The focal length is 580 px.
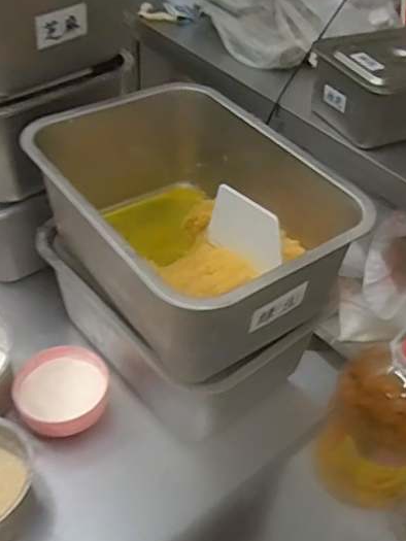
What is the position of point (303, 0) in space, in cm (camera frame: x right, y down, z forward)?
(24.8, -66.5, 142.6)

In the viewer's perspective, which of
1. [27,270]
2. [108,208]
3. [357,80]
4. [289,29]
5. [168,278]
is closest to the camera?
[168,278]

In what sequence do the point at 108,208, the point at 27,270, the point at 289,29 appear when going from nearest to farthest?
the point at 108,208 → the point at 27,270 → the point at 289,29

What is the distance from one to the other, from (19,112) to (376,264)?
1.013m

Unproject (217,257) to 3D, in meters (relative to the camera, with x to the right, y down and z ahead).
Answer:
(0.017, -0.015, 0.655)

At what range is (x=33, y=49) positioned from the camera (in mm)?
686

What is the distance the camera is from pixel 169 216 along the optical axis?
29.97 inches

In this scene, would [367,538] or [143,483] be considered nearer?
[143,483]

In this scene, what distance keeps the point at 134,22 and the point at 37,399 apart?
1.401m

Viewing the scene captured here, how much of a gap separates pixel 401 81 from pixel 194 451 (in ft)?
2.857

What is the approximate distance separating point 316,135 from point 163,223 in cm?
74.6

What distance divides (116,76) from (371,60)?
689 millimetres

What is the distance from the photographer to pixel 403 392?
3.960 ft

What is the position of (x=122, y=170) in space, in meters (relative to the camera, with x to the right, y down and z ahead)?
(-0.108, -0.134, 0.780)

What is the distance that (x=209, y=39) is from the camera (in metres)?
1.673

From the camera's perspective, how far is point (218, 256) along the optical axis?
0.657 meters

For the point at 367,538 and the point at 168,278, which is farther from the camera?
the point at 367,538

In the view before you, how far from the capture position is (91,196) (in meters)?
0.780

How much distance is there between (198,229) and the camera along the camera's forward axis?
0.745 metres

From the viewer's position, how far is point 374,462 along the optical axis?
1.227m

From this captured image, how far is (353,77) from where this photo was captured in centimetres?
118.0

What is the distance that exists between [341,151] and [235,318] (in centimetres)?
94.5

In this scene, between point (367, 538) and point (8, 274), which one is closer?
point (8, 274)
